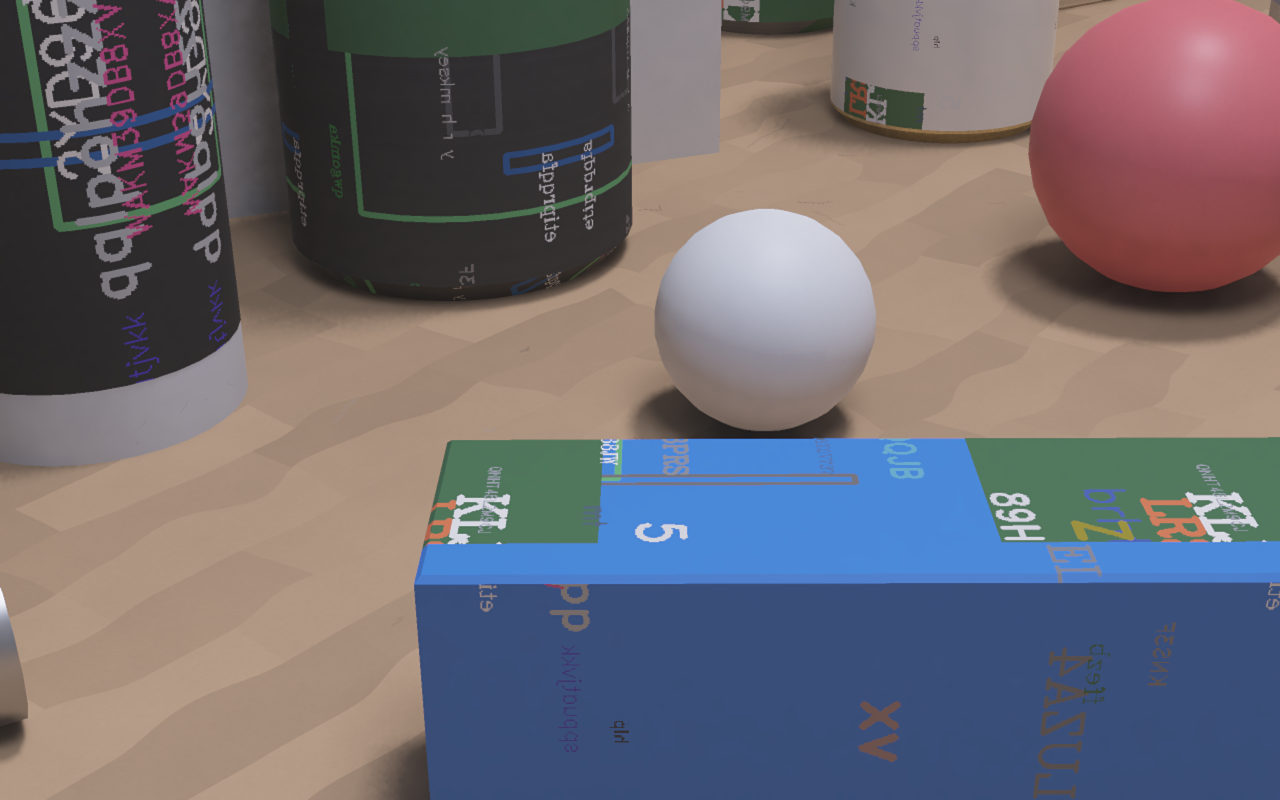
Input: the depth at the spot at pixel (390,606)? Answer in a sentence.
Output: The spot at pixel (390,606) appears at a camera distance of 281 millimeters.
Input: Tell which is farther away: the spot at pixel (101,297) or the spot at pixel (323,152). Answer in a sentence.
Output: Seen from the camera, of the spot at pixel (101,297) and the spot at pixel (323,152) the further one is the spot at pixel (323,152).
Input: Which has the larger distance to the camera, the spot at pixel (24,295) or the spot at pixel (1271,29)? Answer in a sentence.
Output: Of the pair the spot at pixel (24,295) and the spot at pixel (1271,29), the one farther out is the spot at pixel (1271,29).
